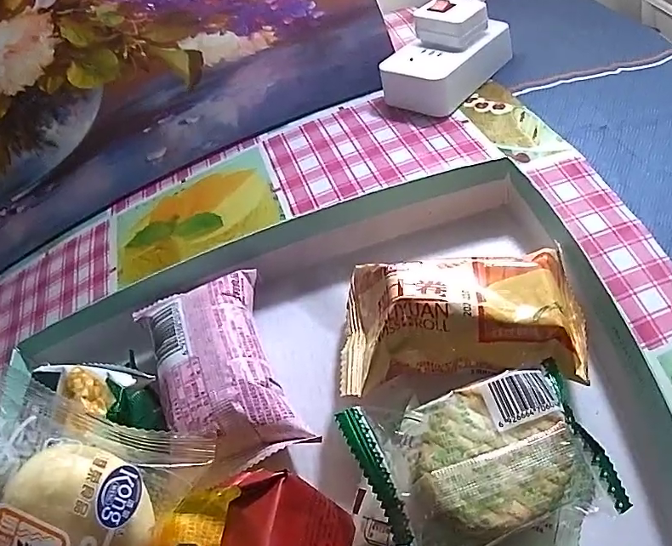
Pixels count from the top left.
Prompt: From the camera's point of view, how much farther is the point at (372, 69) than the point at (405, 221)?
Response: 3.9 in farther.

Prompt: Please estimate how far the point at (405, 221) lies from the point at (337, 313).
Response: 2.3 in or so.

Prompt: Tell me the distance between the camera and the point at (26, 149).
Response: Estimated at 13.1 in.

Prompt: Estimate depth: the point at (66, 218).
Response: Depth: 14.5 in.

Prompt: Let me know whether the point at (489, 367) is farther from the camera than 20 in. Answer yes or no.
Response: no

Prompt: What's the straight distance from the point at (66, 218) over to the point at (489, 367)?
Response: 13.0 in or so.

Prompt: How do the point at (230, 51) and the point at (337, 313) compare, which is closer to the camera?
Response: The point at (337, 313) is the nearer one.

